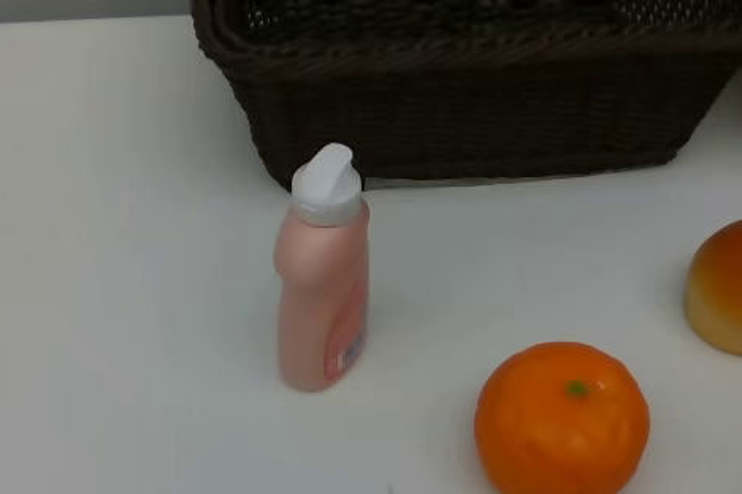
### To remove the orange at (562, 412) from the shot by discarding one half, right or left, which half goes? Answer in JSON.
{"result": "right"}

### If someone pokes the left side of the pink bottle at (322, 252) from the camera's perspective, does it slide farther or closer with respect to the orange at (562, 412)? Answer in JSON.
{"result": "closer"}

